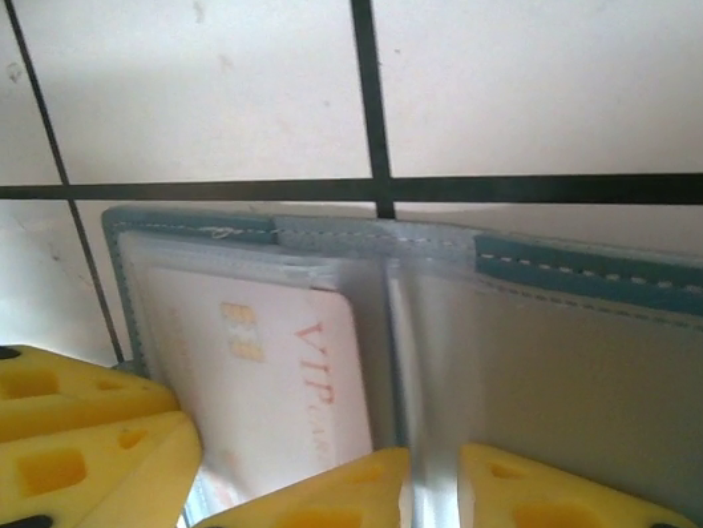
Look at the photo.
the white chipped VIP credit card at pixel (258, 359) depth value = 9.9 cm
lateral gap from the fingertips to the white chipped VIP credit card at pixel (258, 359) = 3.4 cm to the left
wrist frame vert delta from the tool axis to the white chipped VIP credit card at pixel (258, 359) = 1.5 cm up
